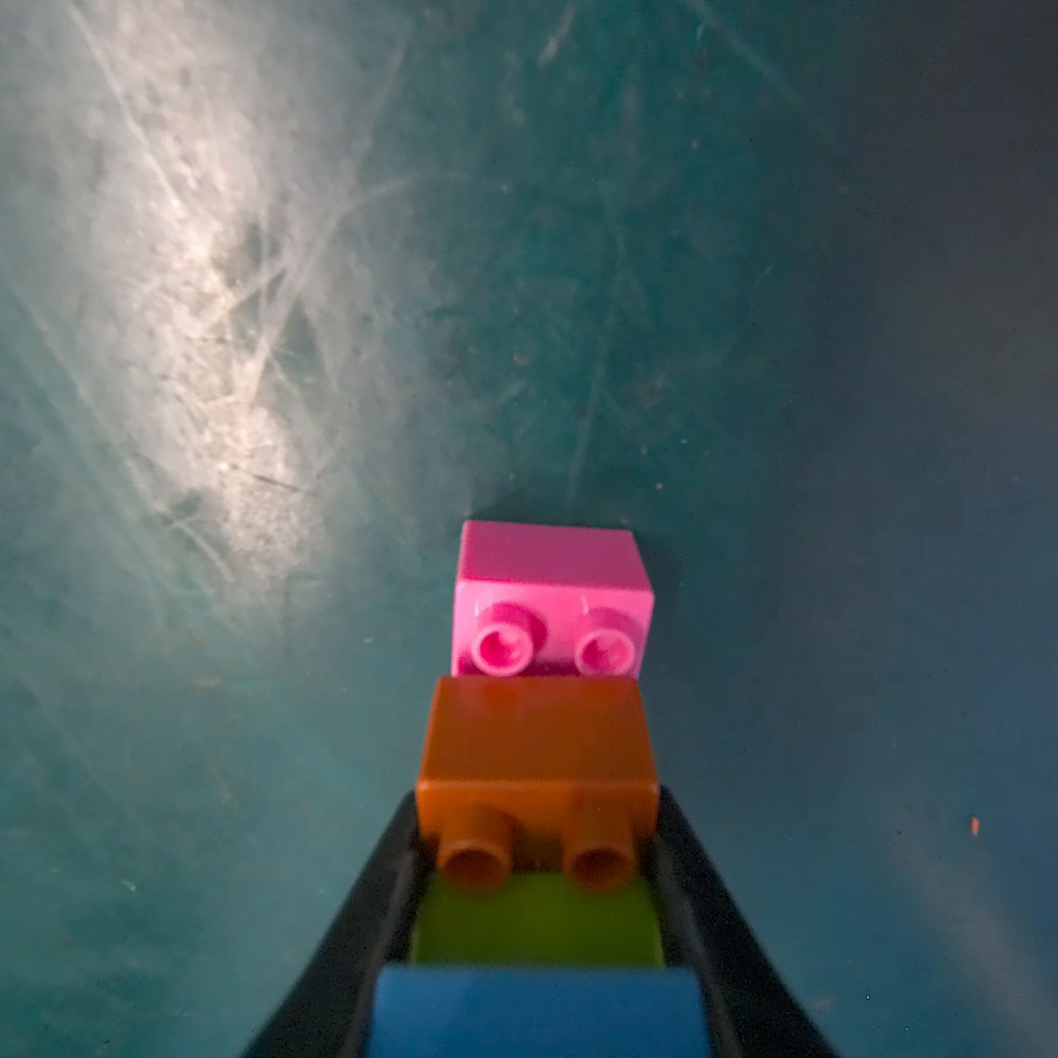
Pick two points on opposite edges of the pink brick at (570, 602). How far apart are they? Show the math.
Real size ~ 3.0 cm
Endpoints: (454, 597), (653, 606)
Size in the image = sqrt((653 - 454)**2 + (606 - 597)**2) = 199 px
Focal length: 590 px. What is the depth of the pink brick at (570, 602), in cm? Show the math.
Depth = focal length * real size / size in the image = 590 * 3.0 / 199 = 8.9 cm
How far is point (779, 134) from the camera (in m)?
0.085
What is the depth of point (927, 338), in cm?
9.7
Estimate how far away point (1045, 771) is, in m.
0.140
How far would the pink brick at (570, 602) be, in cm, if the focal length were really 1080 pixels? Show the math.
Depth = focal length * real size / size in the image = 1080 * 3.0 / 199 = 16.3 cm
